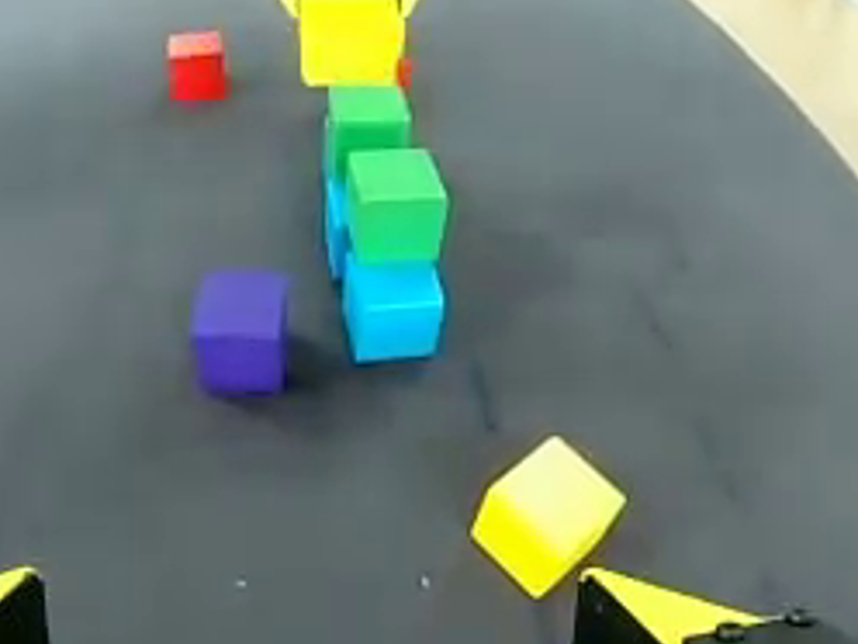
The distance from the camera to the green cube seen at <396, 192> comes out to 10 in.
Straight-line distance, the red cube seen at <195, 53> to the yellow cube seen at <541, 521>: 12 in.
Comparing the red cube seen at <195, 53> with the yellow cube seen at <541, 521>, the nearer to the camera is the yellow cube.
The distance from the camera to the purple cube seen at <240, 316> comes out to 9 in.
